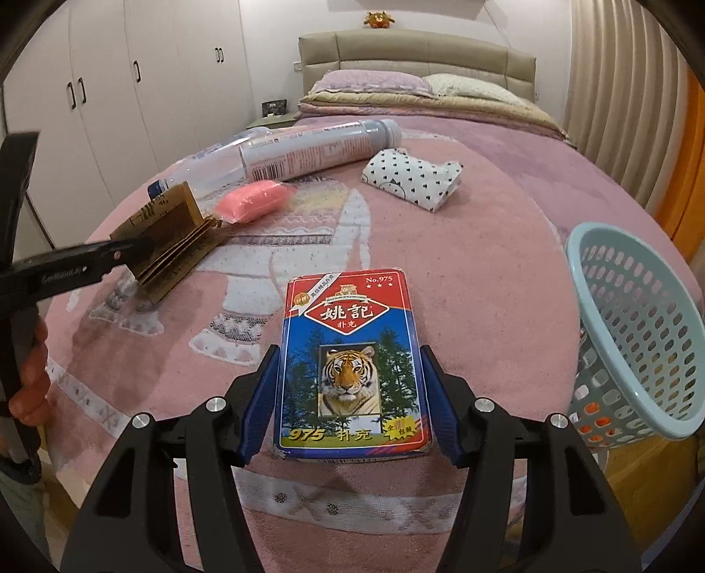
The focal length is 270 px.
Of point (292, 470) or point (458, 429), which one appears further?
point (292, 470)

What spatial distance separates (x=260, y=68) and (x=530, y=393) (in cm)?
253.3

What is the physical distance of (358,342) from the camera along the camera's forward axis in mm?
112

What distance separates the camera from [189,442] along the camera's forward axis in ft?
0.18

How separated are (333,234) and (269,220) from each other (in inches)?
2.35

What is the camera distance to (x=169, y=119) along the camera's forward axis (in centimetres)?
96.2

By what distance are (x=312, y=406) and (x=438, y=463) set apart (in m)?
0.06

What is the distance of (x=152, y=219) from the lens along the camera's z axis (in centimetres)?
16.4

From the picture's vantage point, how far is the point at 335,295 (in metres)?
0.13

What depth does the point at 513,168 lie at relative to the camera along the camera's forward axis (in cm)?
73.1

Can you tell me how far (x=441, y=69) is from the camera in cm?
141.5

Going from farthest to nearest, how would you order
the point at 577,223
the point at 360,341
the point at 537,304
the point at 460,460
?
the point at 577,223 > the point at 537,304 > the point at 360,341 > the point at 460,460

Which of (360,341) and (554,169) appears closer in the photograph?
(360,341)

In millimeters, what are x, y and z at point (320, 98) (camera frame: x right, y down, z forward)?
(-176, -1040, 1246)

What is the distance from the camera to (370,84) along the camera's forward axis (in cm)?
124.2

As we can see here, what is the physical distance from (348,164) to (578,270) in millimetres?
244

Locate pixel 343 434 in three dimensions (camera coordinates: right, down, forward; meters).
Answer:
(-0.003, 0.053, 0.087)

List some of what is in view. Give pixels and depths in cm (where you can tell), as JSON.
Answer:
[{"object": "light blue plastic basket", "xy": [639, 331]}, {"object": "headboard", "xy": [419, 53]}, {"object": "tiger", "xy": [350, 357], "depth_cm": 10.7}, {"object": "brown paper", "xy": [170, 238], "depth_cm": 17.9}]
